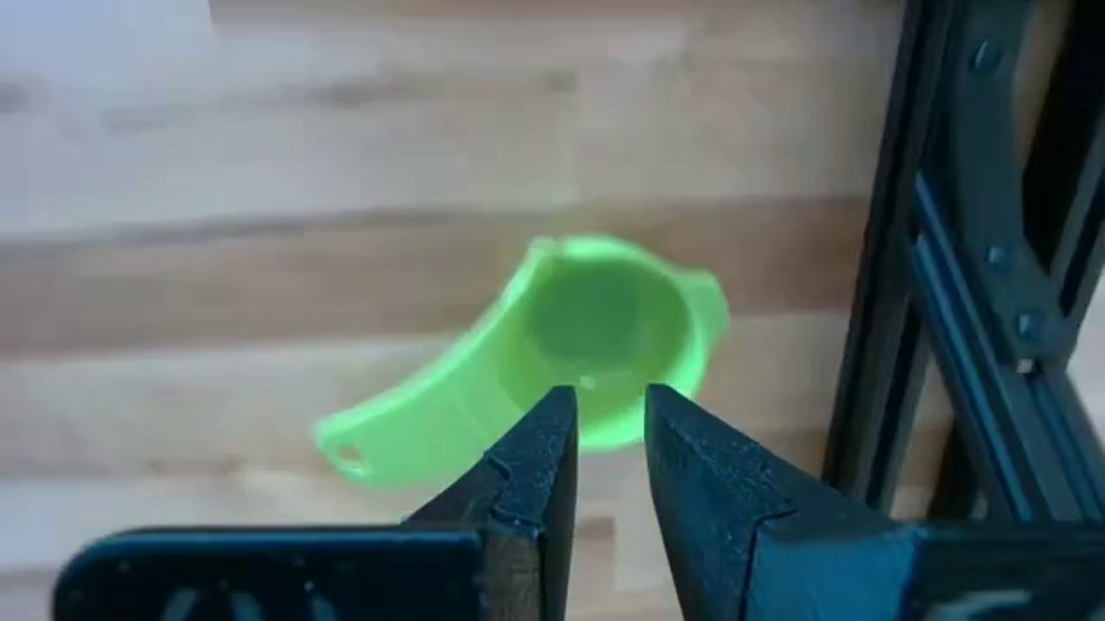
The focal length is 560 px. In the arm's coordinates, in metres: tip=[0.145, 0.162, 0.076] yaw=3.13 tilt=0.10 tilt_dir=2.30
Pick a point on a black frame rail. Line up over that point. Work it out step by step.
Black frame rail: at (985, 247)
Where the gripper would land: (582, 278)
Gap right in the image: about 0.111 m
Gap up in the image: about 0.013 m
Image right, in the arm's axes = (cos(yaw), sin(yaw)) = (cos(3.13), sin(3.13)) = (-1.000, 0.012)
Image up, in the arm's axes = (-sin(yaw), cos(yaw)) = (-0.012, -1.000)
Move = gap right * image right + gap up * image up = 0.111 * (-1.000, 0.012) + 0.013 * (-0.012, -1.000) = (-0.111, -0.012) m
New position = tip + move = (0.145, 0.162) + (-0.111, -0.012) = (0.034, 0.150) m
Length of the move = sqrt((-0.111)^2 + (-0.012)^2) = 0.112 m
Already lined up (within 0.02 m)? 0.112 >= 0.02, so no
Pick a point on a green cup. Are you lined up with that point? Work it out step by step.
Green cup: at (605, 325)
Where the gripper would land: (582, 278)
Gap right in the image: about 0.008 m
Gap up in the image: about -0.018 m
Image right, in the arm's axes = (cos(yaw), sin(yaw)) = (cos(3.13), sin(3.13)) = (-1.000, 0.012)
Image up, in the arm's axes = (-sin(yaw), cos(yaw)) = (-0.012, -1.000)
Move = gap right * image right + gap up * image up = 0.008 * (-1.000, 0.012) + (-0.018) * (-0.012, -1.000) = (-0.008, 0.018) m
New position = tip + move = (0.145, 0.162) + (-0.008, 0.018) = (0.137, 0.180) m
Length of the move = sqrt((-0.008)^2 + 0.018^2) = 0.01970 m
Lined up (within 0.02 m)? 0.01970 < 0.02, so yes
